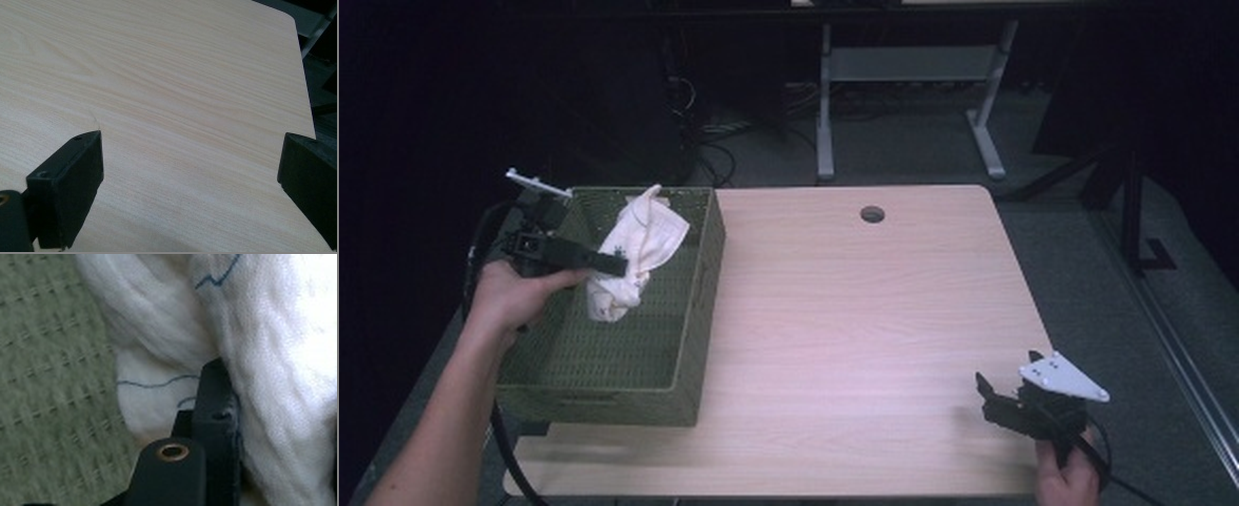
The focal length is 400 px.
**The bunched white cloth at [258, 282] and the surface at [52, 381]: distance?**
21.8 cm

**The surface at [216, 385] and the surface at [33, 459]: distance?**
20.0 cm

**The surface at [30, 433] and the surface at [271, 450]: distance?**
21.0 cm

